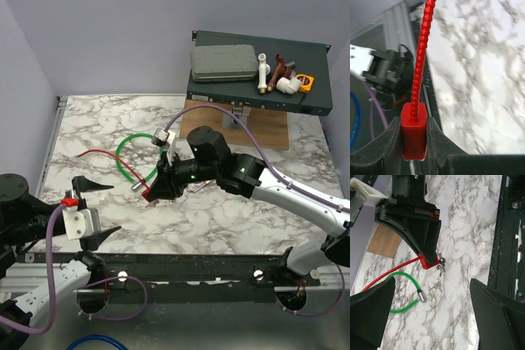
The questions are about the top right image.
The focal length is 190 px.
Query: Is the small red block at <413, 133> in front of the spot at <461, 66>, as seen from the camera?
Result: yep
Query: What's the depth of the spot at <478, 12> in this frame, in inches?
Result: 19.5 in
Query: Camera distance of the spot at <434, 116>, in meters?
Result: 0.463 m
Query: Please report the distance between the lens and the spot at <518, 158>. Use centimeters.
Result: 3.4 cm
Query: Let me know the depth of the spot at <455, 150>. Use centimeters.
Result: 8.3 cm
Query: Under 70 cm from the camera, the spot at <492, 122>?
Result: yep
